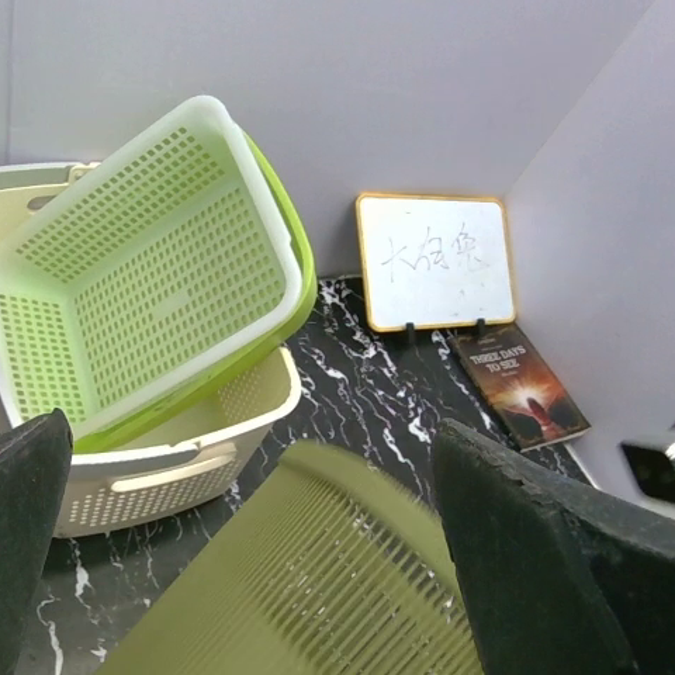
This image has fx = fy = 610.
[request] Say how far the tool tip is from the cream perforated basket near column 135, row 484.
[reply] 41.2 cm
